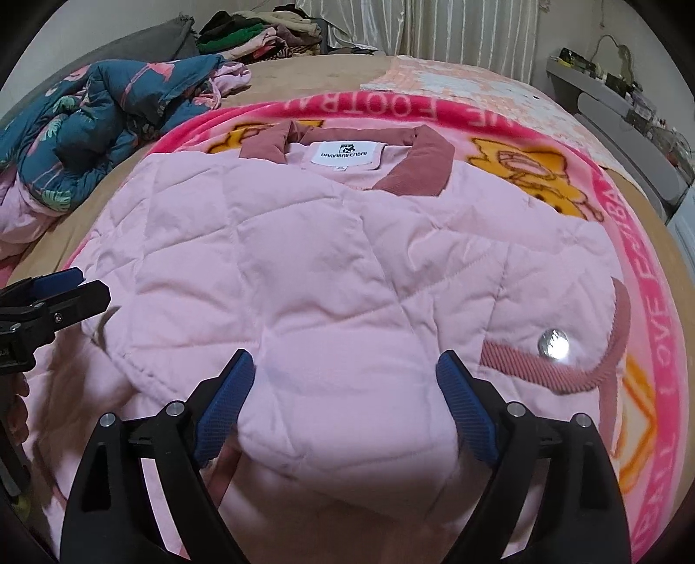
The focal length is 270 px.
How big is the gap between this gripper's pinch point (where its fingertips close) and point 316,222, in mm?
72

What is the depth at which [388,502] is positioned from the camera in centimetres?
7.3

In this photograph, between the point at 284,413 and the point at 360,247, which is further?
the point at 360,247

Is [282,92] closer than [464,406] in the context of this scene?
No

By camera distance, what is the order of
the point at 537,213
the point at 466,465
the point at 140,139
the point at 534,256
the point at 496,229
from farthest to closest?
the point at 140,139 → the point at 537,213 → the point at 496,229 → the point at 534,256 → the point at 466,465

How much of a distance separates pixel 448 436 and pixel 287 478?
0.207ft

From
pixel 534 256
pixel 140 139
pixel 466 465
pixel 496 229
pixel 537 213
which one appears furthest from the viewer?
pixel 140 139

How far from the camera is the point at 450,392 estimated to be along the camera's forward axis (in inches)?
3.43

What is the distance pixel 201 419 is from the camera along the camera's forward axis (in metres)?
0.064

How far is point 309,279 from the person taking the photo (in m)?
0.124

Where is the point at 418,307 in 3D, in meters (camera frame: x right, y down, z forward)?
(0.032, 0.010, 0.114)

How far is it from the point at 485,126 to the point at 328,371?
17.04 inches

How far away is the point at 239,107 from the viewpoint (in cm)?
43.6

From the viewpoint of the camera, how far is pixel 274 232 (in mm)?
139

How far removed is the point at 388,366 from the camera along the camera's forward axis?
0.100 metres

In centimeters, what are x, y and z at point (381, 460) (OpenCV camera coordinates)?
(1.2, 6.1, 7.7)

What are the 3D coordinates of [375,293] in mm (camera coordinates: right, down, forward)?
(13, 4, 119)

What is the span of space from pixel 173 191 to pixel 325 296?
0.159m

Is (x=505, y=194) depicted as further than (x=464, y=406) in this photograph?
Yes

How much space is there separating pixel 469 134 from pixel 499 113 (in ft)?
0.791

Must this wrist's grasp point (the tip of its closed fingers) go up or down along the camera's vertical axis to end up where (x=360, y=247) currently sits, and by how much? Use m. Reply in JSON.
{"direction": "up", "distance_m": 0.055}

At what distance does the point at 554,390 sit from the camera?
3.03 inches

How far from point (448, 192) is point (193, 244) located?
0.662 feet

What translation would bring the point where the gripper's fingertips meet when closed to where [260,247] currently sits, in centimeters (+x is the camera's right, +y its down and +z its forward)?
(-4.6, -5.6, 0.6)

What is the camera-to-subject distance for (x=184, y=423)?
0.061 meters

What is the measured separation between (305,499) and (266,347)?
0.069 metres

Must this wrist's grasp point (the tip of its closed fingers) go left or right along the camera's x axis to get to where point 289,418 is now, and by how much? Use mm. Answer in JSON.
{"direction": "left", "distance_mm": 22}
